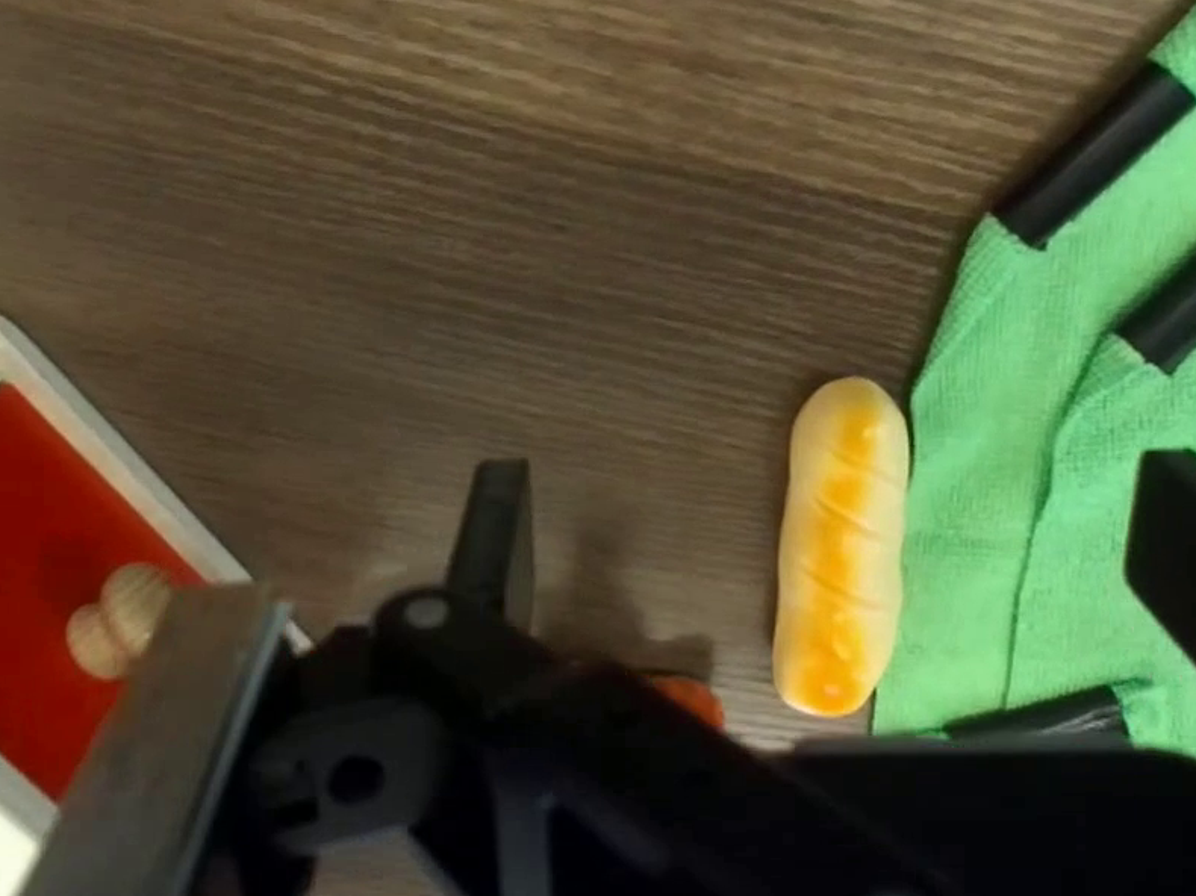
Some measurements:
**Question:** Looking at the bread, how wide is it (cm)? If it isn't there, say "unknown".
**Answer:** 3.3

